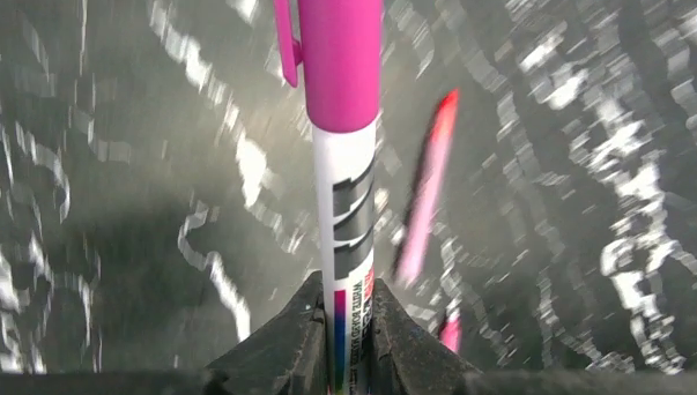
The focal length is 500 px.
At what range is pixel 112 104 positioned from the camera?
231 mm

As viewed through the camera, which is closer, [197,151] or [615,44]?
[197,151]

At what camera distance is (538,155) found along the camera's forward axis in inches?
11.71

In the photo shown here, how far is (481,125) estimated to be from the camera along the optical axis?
0.287 meters

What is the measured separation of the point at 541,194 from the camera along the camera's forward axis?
0.978 ft

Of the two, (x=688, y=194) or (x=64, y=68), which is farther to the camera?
(x=688, y=194)

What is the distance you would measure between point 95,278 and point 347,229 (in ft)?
0.611

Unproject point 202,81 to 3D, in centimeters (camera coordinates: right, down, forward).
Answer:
(-6.9, -5.5, 24.2)

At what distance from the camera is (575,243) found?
30.5 centimetres

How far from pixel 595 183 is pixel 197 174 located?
23.7cm

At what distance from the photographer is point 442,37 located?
28.0cm

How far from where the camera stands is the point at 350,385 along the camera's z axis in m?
0.114

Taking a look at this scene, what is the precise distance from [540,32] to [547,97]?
0.038 metres

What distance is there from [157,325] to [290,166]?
0.100 meters

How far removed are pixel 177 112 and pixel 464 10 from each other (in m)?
0.165

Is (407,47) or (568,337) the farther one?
(568,337)

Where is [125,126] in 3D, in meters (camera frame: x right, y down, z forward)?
(-0.102, -0.032, 0.232)

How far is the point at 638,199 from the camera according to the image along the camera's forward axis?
32.0cm

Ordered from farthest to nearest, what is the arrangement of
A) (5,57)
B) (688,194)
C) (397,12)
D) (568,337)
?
(688,194) → (568,337) → (397,12) → (5,57)

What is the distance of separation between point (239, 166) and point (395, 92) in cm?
9.2

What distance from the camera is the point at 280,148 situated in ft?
0.830

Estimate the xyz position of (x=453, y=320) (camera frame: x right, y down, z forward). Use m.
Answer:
(0.060, 0.070, 0.280)

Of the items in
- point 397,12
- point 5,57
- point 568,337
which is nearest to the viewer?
point 5,57
